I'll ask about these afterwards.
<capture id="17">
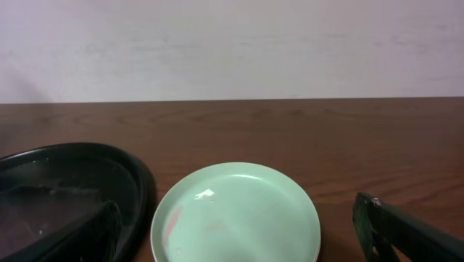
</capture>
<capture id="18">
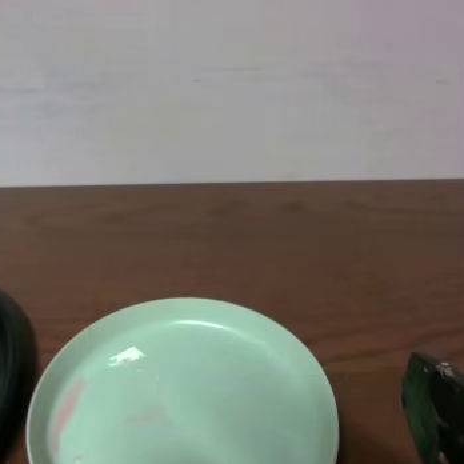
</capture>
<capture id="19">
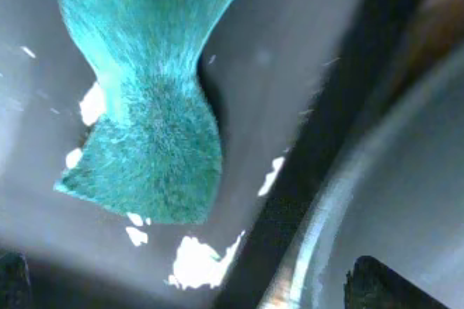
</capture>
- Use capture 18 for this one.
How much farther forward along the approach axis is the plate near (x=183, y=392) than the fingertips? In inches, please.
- about 6.0 inches
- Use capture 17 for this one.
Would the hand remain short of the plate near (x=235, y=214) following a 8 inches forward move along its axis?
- no
